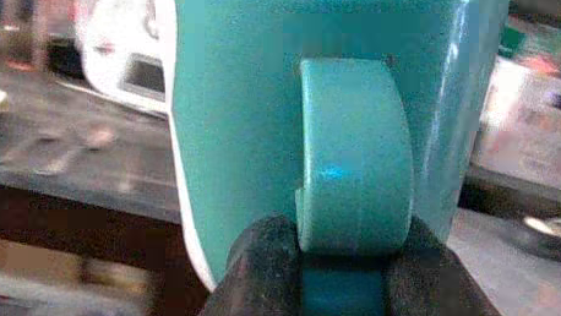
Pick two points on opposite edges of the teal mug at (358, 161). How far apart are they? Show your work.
Physical size ≈ 6.7 cm
Endpoints: (175, 156), (467, 164)
Size in the image = √((467 - 175)² + (164 - 156)²) = 292 px
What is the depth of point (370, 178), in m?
0.07
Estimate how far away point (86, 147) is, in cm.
61.5
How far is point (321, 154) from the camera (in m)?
0.07
